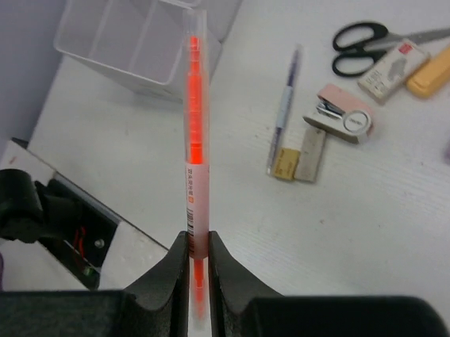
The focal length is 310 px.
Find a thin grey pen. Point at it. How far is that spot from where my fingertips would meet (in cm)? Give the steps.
Where the fingertips would meet: at (199, 232), depth: about 14.9 cm
Thin grey pen: at (286, 98), depth: about 34.7 cm
Forward = object depth - fingertip depth = 34.7 - 14.9 = 19.8 cm
Right of the fingertips: about 9.6 cm
Down from the fingertips: about -12.5 cm
Straight-line distance = sqrt(forward^2 + right^2 + down^2) = sqrt(19.8^2 + 9.6^2 + (-12.5)^2) = 25.3 cm
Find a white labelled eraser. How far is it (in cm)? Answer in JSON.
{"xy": [392, 70], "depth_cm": 28.6}
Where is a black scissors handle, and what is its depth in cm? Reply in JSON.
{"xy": [380, 32], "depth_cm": 30.9}
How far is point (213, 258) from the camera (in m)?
0.108
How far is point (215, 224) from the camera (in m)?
0.377
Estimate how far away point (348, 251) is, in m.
0.295
